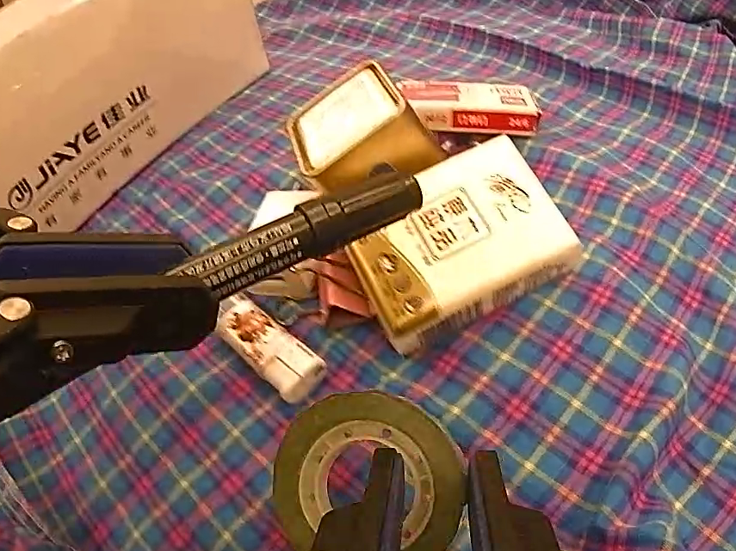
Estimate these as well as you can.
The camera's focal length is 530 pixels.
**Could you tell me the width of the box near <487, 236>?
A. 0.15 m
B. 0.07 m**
B.

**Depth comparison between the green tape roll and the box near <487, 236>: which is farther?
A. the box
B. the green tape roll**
A.

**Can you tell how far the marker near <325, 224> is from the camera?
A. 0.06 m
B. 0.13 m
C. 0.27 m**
B.

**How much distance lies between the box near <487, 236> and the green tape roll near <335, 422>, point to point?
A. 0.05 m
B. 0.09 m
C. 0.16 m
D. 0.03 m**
B.

